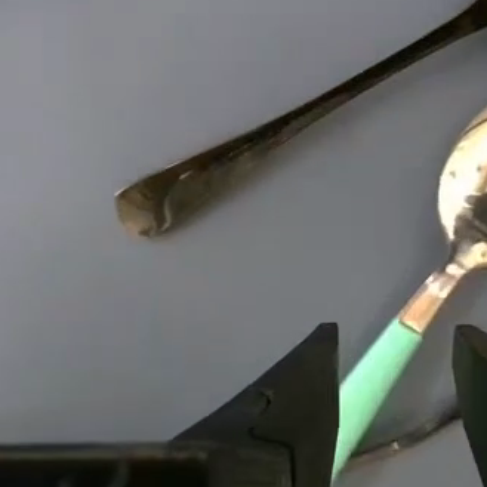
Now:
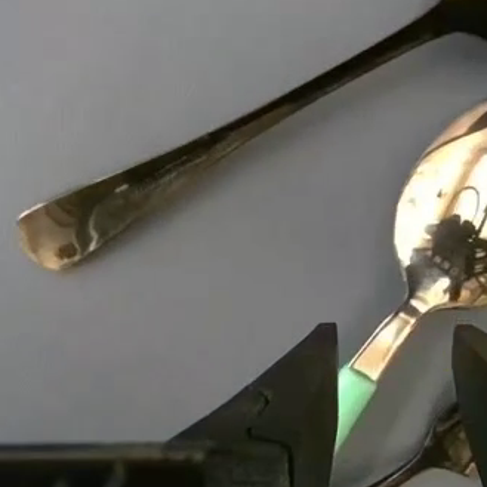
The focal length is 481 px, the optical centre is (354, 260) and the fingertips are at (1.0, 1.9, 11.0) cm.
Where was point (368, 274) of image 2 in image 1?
[414, 238]
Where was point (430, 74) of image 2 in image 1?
[470, 63]
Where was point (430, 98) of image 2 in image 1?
[469, 84]
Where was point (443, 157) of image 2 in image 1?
[481, 134]
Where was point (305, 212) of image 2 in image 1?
[360, 185]
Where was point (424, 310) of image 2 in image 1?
[466, 268]
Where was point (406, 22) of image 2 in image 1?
[452, 16]
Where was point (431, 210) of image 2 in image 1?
[470, 183]
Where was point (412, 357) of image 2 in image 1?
[453, 313]
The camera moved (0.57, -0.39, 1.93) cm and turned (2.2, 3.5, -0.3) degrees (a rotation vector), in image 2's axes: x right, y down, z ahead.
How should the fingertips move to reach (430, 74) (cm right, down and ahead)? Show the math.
Match in image 1: (470, 63)
Lens distortion: small
Corrected for the turn = (470, 63) rotated by (-2.2, -3.5, 0.3) degrees = (439, 87)
Shift in y = 87 - 74 = 13 px
Pixels from centre = 87 - 260 = -173 px
Depth = (focal length * move down - pixels from centre * move ahead) / shift = (481 * (-0.39) - (-173) * 1.93) / 13 = (-187.59 - (-333.89)) / 13 = 146.3 / 13 = 11.3 cm
Right of the camera = (x - centre x) * depth / focal length = (430 - 354) * 11.3 / 481 = 1.8 cm
Down from the camera = (y - centre y) * depth / focal length = (74 - 260) * 11.3 / 481 = -4.4 cm
Offset = (right, down, depth) - fingertips = (1.8, -4.4, 11.3) - (1.0, 1.9, 11.0) = (0.8, -6.3, 0.3) cm
Is that point where the fingertips would close? no
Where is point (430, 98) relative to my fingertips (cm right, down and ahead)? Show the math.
Match in image 1: (469, 84)
Lens distortion: small
Corrected for the turn = (469, 84) rotated by (-2.2, -3.5, 0.3) degrees = (438, 107)
Shift in y = 107 - 98 = 9 px, too small to triangulate
Depth ≈ 12.1 cm
Right of the camera = (x - centre x) * depth / focal length = (430 - 354) * 12.1 / 481 = 1.9 cm
Down from the camera = (y - centre y) * depth / focal length = (98 - 260) * 12.1 / 481 = -4.1 cm
Offset = (right, down, depth) - fingertips = (1.9, -4.1, 12.1) - (1.0, 1.9, 11.0) = (0.9, -6.0, 1.1) cm
Is that point where the fingertips would close? no
